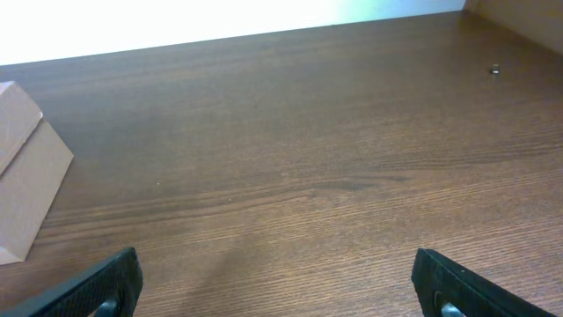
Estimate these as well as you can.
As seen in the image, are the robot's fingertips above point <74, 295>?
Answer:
Yes
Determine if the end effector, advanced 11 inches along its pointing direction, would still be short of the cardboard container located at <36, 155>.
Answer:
No
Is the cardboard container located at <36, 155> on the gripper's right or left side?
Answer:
left
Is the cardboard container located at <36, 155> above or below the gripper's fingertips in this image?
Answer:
Above
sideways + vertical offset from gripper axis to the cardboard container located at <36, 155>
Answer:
Left 9.5 inches, down 1.7 inches
